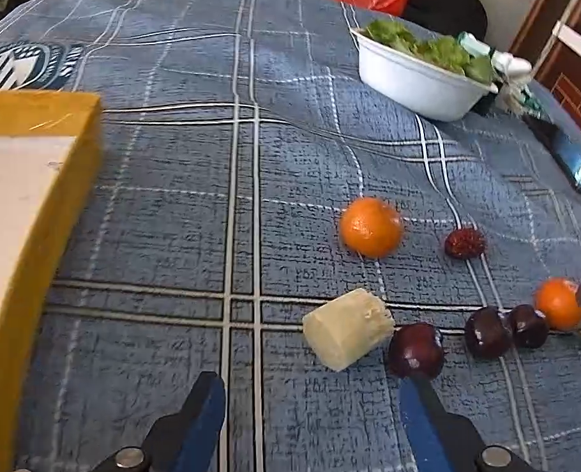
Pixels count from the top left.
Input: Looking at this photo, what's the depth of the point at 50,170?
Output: 21.3 centimeters
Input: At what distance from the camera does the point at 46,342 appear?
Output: 14.8 centimeters
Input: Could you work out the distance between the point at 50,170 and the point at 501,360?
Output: 29.8 centimeters
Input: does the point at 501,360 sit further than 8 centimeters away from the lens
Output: Yes
